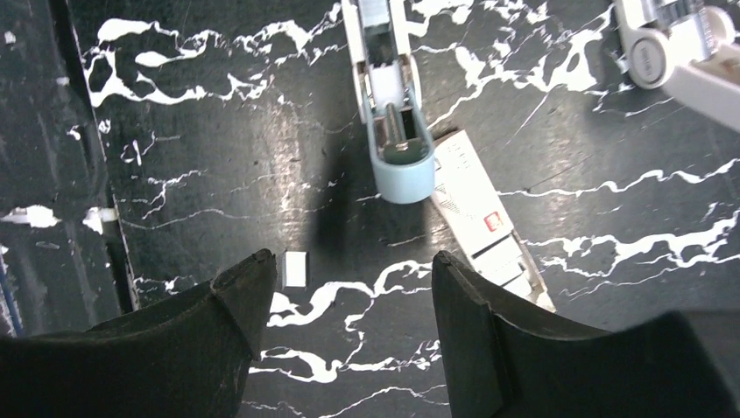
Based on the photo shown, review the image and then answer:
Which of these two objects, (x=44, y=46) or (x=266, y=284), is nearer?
(x=266, y=284)

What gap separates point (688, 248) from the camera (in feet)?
0.666

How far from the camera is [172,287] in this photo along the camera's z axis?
8.35 inches

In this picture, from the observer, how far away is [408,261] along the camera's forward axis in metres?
0.207

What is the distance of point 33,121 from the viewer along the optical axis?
195 mm

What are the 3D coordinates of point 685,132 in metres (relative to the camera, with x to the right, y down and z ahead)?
(0.159, -0.039, 0.190)

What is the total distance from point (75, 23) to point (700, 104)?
0.281 meters

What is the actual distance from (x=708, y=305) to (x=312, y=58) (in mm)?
255

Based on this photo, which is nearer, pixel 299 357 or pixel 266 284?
pixel 266 284

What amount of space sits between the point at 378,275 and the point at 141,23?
0.172m

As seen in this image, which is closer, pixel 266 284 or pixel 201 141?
pixel 266 284

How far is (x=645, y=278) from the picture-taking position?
207mm

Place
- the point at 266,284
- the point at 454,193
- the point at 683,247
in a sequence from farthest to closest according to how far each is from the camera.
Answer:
the point at 683,247
the point at 454,193
the point at 266,284

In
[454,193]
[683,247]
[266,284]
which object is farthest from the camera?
[683,247]

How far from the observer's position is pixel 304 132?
0.631 ft

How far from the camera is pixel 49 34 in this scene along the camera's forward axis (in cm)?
18.5

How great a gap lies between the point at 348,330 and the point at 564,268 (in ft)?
0.410

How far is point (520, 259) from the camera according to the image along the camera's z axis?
0.196m

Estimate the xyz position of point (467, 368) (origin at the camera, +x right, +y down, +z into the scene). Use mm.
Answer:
(25, 41, 96)

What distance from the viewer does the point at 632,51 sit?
0.575 feet

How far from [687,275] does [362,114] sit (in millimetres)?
199

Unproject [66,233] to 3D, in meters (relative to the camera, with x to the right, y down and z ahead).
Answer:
(-0.168, 0.014, 0.208)

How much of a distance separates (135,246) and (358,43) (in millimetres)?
160
